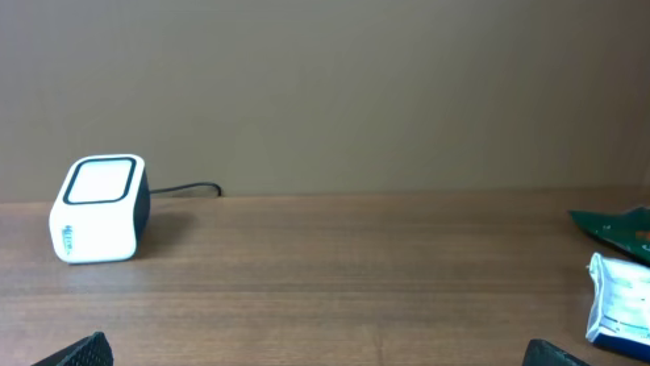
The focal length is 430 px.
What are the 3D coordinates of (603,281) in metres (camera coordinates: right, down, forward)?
(0.260, 0.092, 0.397)

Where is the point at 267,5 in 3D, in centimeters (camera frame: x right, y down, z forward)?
(-7.1, -21.8, 53.5)

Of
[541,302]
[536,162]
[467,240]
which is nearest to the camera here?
[541,302]

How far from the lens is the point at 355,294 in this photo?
0.414 metres

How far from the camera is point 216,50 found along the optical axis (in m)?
0.553

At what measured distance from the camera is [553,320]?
1.247 ft

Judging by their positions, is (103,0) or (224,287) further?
(103,0)

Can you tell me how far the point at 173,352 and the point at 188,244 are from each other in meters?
0.178

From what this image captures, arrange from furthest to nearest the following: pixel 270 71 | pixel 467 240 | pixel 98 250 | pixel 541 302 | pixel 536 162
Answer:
pixel 536 162 → pixel 270 71 → pixel 467 240 → pixel 98 250 → pixel 541 302

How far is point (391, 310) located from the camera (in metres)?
0.393

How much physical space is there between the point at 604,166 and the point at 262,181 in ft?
1.678

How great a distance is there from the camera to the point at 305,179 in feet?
2.067

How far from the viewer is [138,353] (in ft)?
1.119

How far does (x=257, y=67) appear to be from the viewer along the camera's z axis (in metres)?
0.564

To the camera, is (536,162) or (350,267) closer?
(350,267)

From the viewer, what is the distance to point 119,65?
55.4 centimetres

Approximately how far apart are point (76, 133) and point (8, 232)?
0.155 m

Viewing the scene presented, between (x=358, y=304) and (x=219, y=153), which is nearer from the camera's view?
(x=358, y=304)

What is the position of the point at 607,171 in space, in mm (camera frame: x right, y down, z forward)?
(425, -17, 649)

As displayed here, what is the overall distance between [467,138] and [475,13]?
0.165 metres

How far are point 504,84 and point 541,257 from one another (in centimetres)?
24.4

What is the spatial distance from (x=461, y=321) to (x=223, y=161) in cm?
38.9

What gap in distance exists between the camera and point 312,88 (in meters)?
0.578
